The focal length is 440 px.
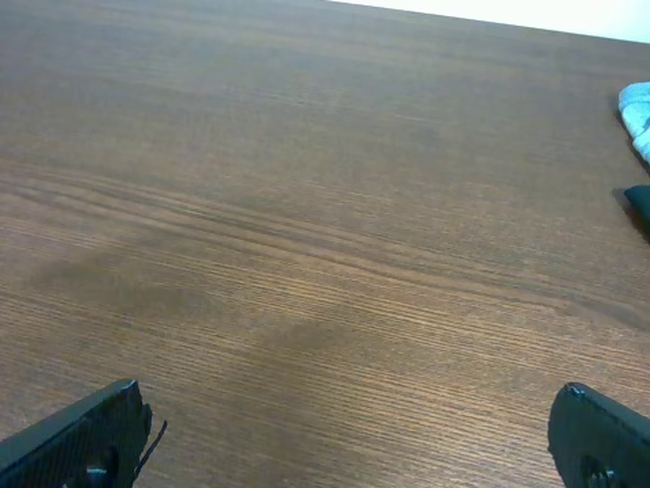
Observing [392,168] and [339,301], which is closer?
[339,301]

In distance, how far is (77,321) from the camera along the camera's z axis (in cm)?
25.3

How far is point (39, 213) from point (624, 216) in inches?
16.40

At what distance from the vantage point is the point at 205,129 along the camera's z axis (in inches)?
14.79

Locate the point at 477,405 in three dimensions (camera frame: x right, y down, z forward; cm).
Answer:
(7.8, 8.3, 22.0)

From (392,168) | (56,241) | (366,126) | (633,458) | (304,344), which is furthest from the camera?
(366,126)

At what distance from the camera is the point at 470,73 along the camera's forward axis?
44.9 cm

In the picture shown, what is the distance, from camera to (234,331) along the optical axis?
249 mm

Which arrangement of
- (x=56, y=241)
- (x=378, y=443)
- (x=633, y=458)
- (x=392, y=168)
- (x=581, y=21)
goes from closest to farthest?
(x=633, y=458), (x=378, y=443), (x=56, y=241), (x=392, y=168), (x=581, y=21)

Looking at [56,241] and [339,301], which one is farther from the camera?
[56,241]

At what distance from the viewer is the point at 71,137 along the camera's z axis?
0.367 metres

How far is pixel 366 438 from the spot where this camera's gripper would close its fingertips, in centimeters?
13.0

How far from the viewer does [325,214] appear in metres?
0.310

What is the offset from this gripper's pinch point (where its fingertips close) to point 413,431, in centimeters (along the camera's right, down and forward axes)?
(3.8, 5.7, 11.7)

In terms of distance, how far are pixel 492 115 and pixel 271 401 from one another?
32.0 cm

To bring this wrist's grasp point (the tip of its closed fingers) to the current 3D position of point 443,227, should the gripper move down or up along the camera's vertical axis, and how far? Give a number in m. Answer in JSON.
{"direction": "up", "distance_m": 0.046}

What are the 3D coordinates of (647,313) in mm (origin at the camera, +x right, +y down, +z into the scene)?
(197, 43, 256)

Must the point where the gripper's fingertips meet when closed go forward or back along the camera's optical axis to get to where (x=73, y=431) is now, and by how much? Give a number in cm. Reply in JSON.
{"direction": "back", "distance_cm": 2.2}

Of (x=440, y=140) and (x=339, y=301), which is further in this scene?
(x=440, y=140)

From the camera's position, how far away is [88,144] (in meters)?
0.361

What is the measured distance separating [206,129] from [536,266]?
0.918ft

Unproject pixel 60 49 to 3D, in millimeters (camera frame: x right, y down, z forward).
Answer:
(-274, -202, 467)

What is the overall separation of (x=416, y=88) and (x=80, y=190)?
0.306 meters

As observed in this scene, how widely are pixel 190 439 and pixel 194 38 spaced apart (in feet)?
1.417

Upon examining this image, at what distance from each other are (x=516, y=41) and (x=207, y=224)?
16.86 inches

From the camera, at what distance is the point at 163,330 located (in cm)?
25.0

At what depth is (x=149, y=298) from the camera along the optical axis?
263 mm
